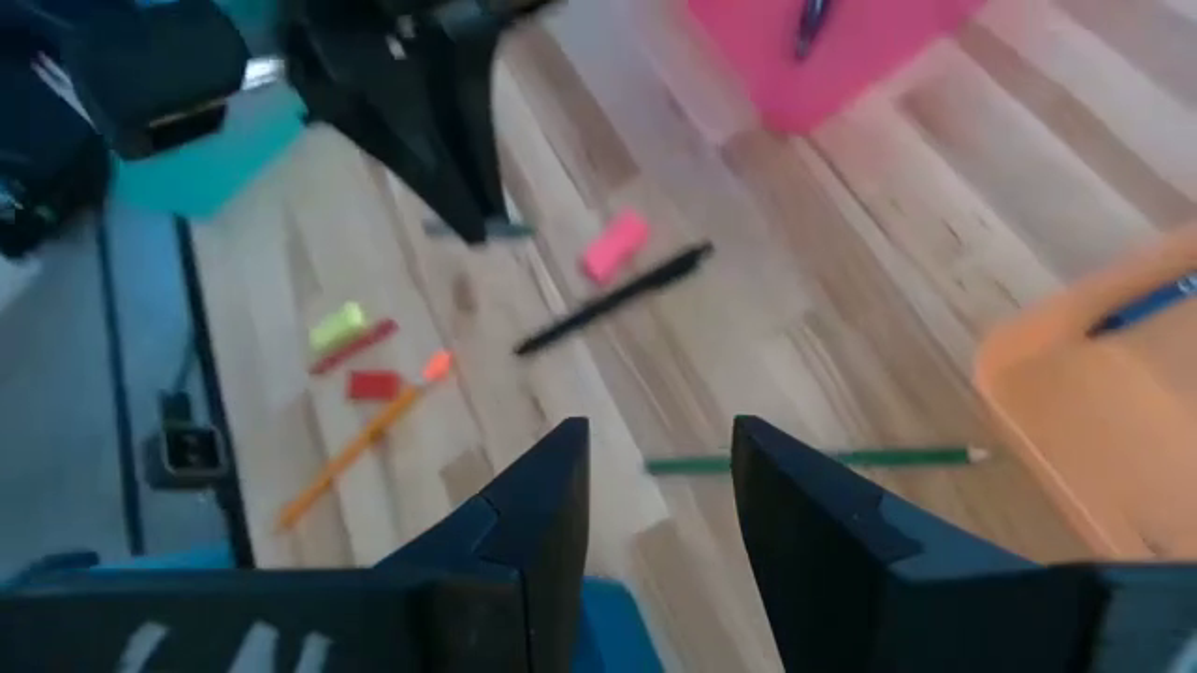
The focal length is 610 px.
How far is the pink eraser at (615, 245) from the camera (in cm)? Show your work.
Real size ≈ 5.0 cm
Endpoints: (587, 275), (643, 217)
Apparent size = √((643 − 587)² + (275 − 217)²) = 81 px
Depth = focal length × real size / apparent size = 610 × 5.0 / 81 = 37.7 cm
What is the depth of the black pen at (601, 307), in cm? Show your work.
Real size ≈ 14.1 cm
Endpoints: (517, 352), (712, 249)
Apparent size = √((712 − 517)² + (352 − 249)²) = 221 px
Depth = focal length × real size / apparent size = 610 × 14.1 / 221 = 38.9 cm
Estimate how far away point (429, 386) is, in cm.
42.4
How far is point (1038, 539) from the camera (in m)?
0.265
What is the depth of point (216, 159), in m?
0.554
